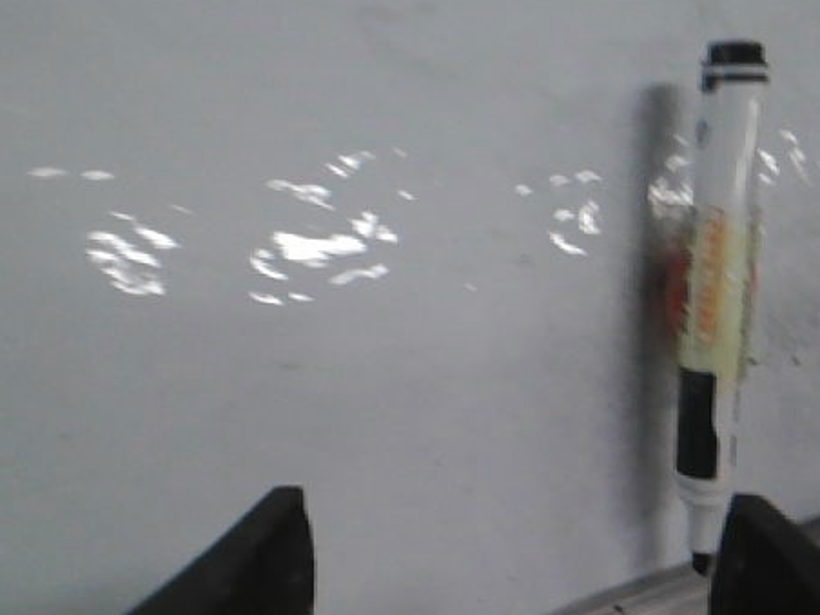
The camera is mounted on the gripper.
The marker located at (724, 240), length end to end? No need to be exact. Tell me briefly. Maybe 14 cm.
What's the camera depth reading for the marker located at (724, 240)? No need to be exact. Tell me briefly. Somewhere near 22 cm.
